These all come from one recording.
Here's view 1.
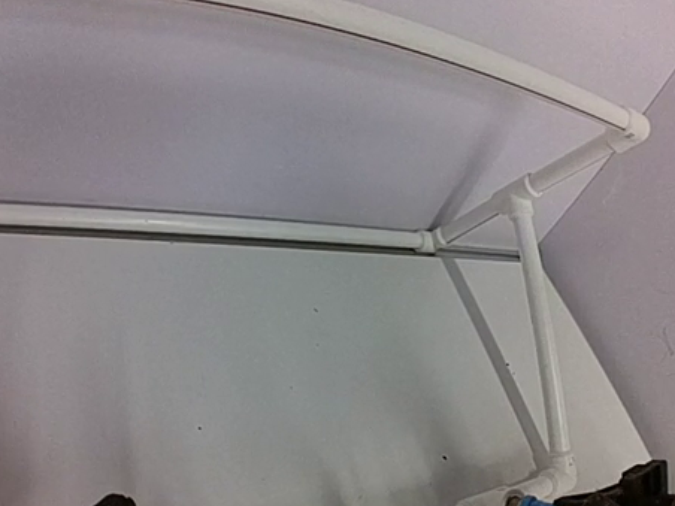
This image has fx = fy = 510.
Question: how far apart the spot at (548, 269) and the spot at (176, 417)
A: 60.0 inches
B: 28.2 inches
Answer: B

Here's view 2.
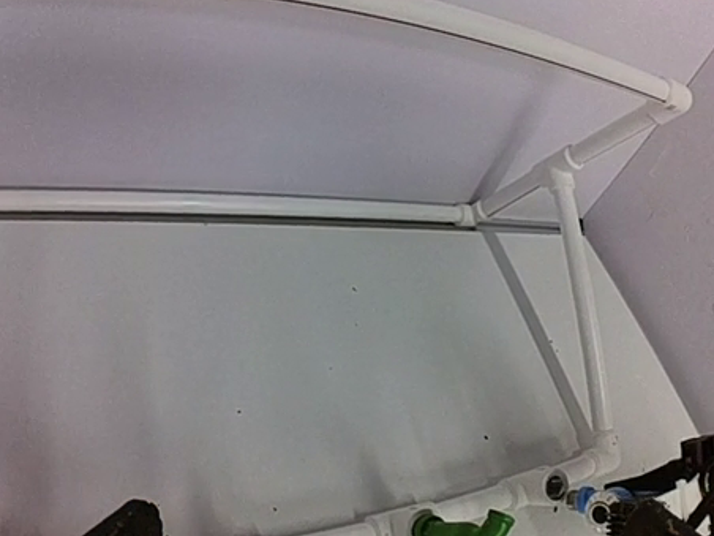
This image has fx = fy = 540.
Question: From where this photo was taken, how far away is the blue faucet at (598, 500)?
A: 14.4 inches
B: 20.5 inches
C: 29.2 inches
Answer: A

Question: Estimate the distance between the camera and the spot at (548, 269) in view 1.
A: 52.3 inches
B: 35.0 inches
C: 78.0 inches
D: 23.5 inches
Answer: B

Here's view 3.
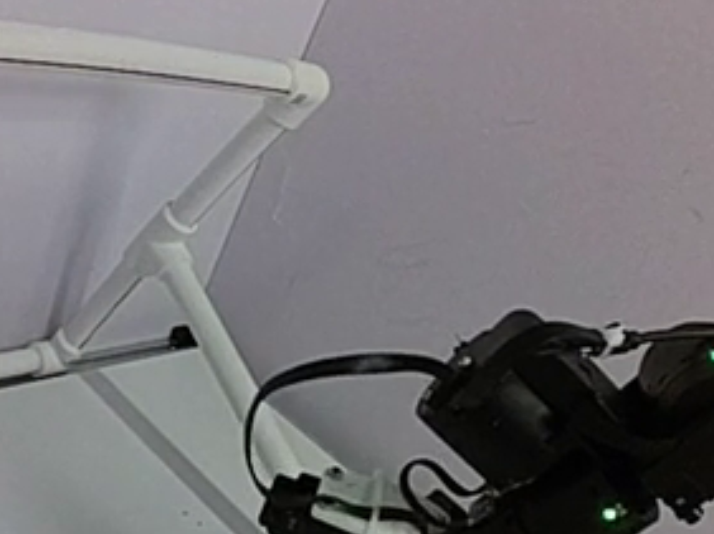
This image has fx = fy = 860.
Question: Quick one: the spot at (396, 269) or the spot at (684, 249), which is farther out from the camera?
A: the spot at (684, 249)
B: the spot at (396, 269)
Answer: B

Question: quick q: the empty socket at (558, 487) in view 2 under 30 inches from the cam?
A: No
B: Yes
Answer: B

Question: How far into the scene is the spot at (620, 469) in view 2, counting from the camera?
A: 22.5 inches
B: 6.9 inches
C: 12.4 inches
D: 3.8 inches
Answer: A

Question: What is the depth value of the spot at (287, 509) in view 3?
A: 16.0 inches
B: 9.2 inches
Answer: A

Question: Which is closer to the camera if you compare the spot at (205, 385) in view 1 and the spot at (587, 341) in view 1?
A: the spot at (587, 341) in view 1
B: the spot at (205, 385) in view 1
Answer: B

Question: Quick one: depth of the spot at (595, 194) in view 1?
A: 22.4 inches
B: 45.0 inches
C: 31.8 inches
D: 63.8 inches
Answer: C

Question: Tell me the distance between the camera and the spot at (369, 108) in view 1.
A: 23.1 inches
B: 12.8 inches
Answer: A

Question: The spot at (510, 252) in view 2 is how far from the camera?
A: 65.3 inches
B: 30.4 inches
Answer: B

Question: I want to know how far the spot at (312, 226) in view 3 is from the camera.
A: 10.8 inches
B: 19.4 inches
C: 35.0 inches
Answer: C

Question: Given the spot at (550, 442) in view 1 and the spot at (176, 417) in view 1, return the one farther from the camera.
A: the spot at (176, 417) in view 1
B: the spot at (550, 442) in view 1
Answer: B

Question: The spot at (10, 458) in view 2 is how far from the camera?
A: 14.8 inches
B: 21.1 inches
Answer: A

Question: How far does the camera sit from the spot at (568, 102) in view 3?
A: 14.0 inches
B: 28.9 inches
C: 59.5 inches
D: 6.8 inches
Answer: B

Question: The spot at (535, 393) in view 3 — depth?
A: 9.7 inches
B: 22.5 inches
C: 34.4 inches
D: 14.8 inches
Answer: D

